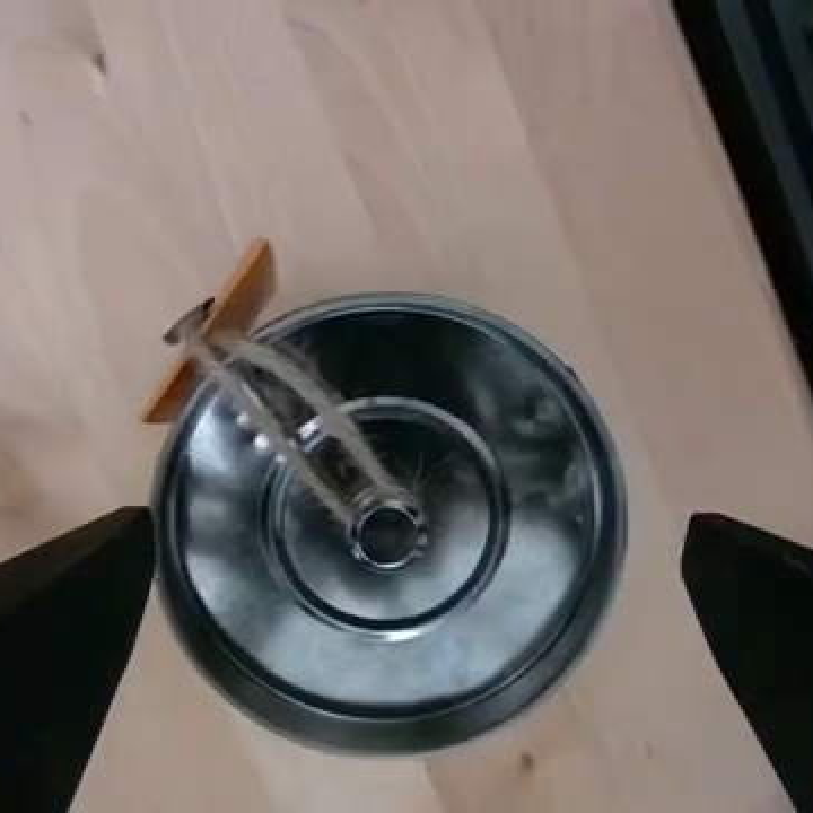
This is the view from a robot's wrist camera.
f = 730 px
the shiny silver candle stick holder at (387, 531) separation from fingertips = 0.5 centimetres
